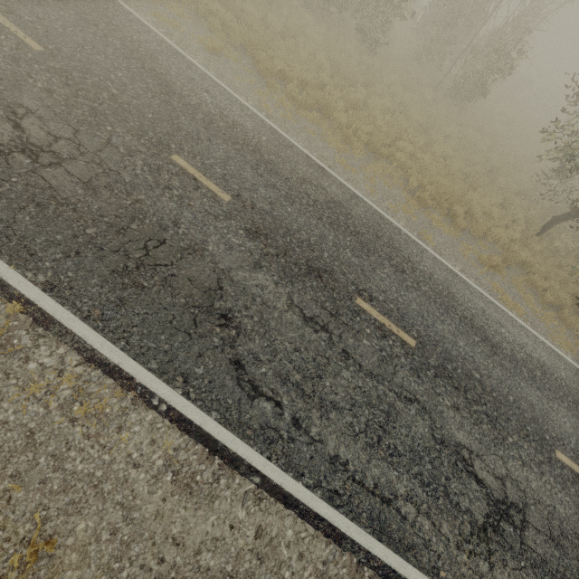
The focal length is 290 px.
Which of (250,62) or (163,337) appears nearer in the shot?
(163,337)

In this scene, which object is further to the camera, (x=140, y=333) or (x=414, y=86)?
(x=414, y=86)

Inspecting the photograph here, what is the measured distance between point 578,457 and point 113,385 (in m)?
9.94

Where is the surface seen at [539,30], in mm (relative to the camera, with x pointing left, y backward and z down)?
(-12468, -14430, -12919)

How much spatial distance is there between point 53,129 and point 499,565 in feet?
35.6

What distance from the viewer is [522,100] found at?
89.5ft

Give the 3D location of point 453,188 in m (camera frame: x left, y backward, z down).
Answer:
(-6.11, -10.78, -3.76)

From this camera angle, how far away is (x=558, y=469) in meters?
6.32

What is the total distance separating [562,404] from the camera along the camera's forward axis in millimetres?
7508

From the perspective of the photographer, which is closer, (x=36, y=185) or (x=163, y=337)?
(x=163, y=337)

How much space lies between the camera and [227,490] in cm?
397

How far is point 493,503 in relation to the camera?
5301 millimetres

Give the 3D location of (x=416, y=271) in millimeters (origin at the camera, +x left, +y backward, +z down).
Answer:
(-3406, -7758, -473)

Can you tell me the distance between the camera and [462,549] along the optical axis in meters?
4.71

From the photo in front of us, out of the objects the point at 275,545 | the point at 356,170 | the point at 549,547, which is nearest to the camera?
the point at 275,545

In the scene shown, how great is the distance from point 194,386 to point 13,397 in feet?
6.92

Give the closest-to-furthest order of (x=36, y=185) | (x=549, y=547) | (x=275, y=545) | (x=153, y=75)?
(x=275, y=545)
(x=36, y=185)
(x=549, y=547)
(x=153, y=75)

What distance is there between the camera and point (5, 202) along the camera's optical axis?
14.5 ft

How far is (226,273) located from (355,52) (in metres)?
14.9

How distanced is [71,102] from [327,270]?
6.15 meters

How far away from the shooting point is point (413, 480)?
491 centimetres

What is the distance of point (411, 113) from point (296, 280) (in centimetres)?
1202

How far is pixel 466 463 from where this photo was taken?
17.9 feet
